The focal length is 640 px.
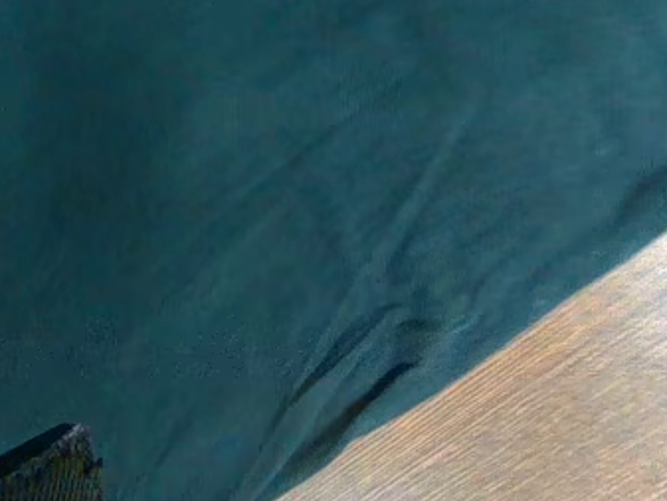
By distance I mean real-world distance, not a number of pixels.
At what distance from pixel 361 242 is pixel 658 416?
0.150 m

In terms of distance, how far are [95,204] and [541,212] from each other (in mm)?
188

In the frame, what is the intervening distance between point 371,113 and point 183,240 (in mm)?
98

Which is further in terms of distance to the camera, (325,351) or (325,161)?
(325,351)

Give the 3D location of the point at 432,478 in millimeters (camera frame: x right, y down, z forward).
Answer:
(46, 104, 295)

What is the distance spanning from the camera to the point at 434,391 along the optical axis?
28.2 cm

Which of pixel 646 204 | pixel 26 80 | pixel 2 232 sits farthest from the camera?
pixel 2 232

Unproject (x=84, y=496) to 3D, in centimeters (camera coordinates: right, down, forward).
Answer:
(-3.6, 3.5, 9.8)

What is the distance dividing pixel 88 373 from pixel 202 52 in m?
0.157

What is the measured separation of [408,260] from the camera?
0.267 meters

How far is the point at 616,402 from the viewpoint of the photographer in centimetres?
27.0

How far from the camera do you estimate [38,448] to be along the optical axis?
87mm

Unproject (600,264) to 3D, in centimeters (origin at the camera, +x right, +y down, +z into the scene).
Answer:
(11.0, 0.6, 25.4)

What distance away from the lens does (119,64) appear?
0.873ft

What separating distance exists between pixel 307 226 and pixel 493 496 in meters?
0.150

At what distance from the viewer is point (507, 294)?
0.263 metres

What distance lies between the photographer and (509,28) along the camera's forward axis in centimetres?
23.5

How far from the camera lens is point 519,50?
0.237 metres

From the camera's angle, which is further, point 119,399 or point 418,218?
point 119,399

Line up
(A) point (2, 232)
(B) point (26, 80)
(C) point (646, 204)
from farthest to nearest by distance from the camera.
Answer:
(A) point (2, 232) → (B) point (26, 80) → (C) point (646, 204)

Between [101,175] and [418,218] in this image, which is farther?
[101,175]

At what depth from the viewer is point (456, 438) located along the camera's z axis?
11.32 inches

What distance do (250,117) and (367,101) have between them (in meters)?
0.048
